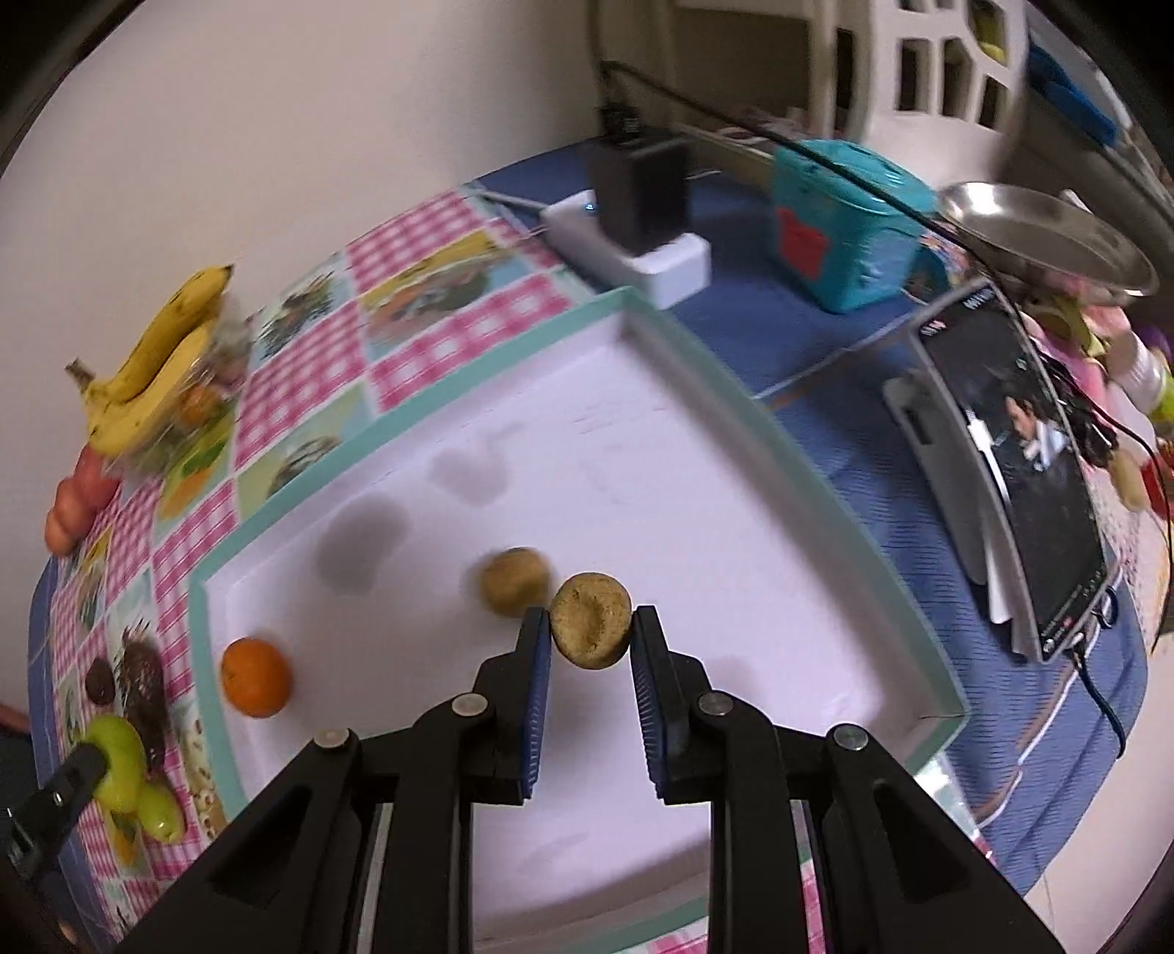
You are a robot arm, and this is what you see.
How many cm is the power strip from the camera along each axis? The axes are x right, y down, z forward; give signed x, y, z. (4.8, -12.5, 21.1)
